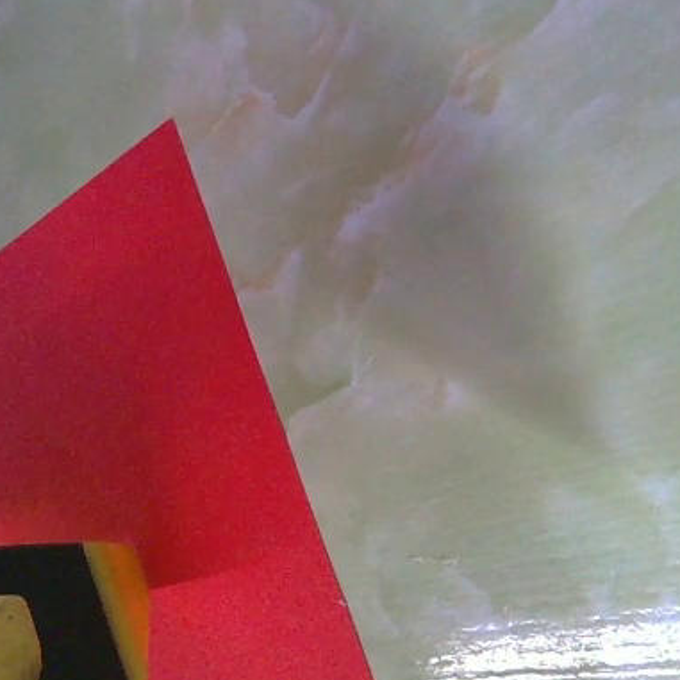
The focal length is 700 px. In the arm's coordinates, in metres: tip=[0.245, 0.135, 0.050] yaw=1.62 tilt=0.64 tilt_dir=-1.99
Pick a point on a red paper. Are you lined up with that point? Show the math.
Red paper: pixel (79, 395)
Going straight down, the gripper lands at: (500, 520)
Error right in the image: about -0.119 m
Error up in the image: about 0.012 m
Image right, in the arm's axes = (cos(yaw), sin(yaw)) = (cos(1.62), sin(1.62)) = (-0.049, 0.999)
Image up, in the arm's axes = (-sin(yaw), cos(yaw)) = (-0.999, -0.049)
Move = error right * image right + error up * image up = -0.119 * (-0.049, 0.999) + 0.012 * (-0.999, -0.049) = (-0.006, -0.119) m
Goal = tip + move = (0.245, 0.135) + (-0.006, -0.119) = (0.239, 0.016) m
Distance to move = sqrt((-0.006)^2 + (-0.119)^2) = 0.119 m
Lined up (within 0.02 m)? 0.119 >= 0.02, so no
